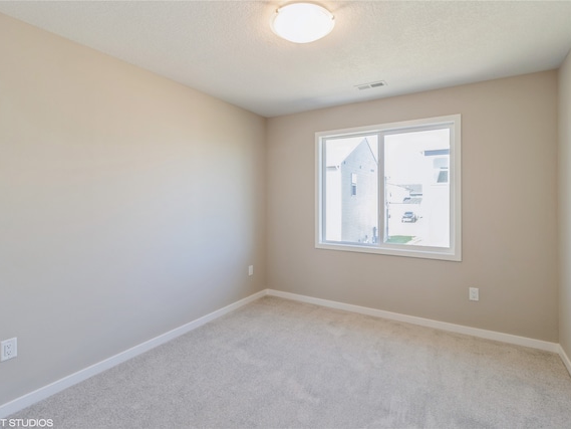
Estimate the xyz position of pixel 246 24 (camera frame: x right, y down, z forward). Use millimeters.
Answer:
(-241, -1184, 1905)

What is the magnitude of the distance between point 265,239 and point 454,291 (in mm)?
2305

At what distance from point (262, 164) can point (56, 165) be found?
2.33 meters

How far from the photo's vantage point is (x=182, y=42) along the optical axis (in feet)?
7.02

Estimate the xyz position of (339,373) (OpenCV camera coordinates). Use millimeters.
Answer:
(405, 1175, 2245)

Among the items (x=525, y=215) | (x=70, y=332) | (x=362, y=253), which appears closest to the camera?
(x=70, y=332)

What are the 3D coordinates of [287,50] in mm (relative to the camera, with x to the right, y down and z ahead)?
(18, -1207, 2242)

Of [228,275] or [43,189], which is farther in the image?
[228,275]

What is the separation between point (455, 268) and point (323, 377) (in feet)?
5.50

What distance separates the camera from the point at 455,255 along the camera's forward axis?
289cm

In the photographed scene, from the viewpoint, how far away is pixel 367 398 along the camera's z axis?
6.40ft

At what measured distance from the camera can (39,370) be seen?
2012 millimetres

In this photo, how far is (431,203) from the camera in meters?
3.08

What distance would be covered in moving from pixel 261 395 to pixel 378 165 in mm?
2508

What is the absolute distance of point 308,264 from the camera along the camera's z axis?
3815 millimetres

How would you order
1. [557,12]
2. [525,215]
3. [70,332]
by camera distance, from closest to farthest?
[557,12] < [70,332] < [525,215]

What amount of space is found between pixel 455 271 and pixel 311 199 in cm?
174

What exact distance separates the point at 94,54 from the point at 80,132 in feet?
1.93

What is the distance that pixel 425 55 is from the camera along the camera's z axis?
227cm

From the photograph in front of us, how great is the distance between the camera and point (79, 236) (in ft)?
7.22

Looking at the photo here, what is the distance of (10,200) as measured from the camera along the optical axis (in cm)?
188

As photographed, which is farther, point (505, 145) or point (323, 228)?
point (323, 228)

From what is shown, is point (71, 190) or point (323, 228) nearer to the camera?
point (71, 190)
